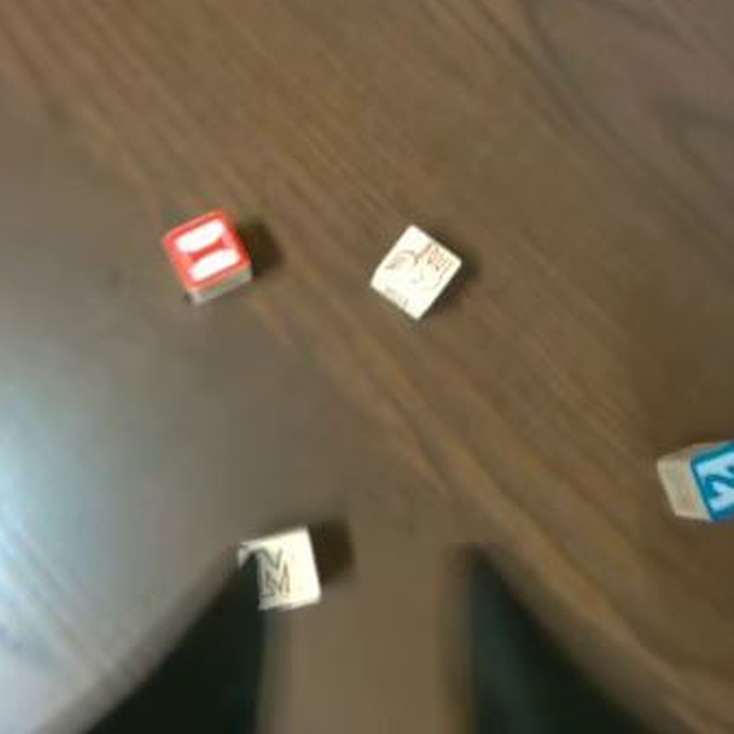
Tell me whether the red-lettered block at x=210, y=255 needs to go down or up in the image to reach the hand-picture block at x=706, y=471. Down
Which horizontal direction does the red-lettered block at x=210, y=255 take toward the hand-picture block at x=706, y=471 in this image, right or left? Right
